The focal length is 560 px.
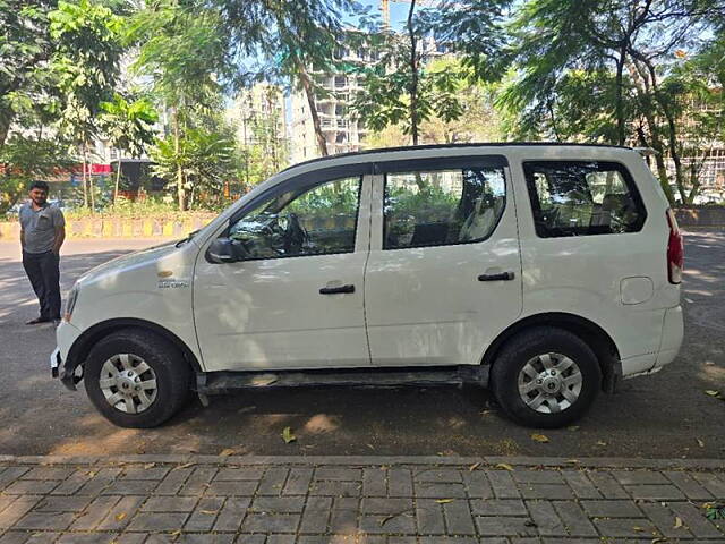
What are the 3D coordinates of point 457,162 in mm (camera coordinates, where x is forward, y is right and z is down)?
(3852, 656, -758)

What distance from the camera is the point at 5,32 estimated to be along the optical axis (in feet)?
62.5

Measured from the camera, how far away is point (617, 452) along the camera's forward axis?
11.4 feet

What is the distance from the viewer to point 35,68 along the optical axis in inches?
768

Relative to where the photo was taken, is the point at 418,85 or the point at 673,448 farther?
the point at 418,85

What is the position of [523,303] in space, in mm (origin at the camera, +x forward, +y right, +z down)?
(3682, 1070, 207)

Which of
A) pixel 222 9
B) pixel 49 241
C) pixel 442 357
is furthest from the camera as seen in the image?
pixel 222 9

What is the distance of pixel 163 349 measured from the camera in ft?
12.6

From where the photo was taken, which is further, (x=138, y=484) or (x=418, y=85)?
(x=418, y=85)

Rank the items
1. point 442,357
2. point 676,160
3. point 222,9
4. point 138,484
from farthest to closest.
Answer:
point 676,160
point 222,9
point 442,357
point 138,484

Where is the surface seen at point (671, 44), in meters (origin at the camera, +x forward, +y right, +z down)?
(14.38, 7.99, -5.88)

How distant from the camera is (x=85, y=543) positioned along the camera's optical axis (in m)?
2.61

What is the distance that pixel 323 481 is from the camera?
3.10 m

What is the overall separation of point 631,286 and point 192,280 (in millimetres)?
2931

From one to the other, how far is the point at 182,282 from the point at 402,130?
939cm

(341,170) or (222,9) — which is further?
(222,9)

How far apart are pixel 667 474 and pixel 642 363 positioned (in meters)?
0.87

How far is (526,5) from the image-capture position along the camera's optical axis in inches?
498

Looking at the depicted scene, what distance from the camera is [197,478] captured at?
3150 mm

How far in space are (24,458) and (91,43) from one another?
1944 centimetres

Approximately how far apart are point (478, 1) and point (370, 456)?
8838 mm

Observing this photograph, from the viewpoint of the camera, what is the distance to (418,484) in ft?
10.0

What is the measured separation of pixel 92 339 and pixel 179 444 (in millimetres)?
987
